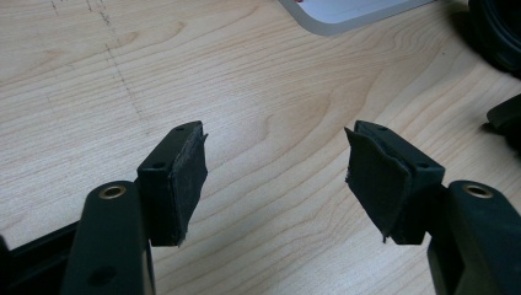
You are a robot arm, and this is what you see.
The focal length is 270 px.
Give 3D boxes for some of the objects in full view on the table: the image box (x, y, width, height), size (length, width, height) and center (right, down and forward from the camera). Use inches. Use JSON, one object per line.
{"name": "black plastic object", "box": [345, 120, 100, 125], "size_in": [2.0, 0.4, 2.8], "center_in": [1.7, 0.7, 4.6]}

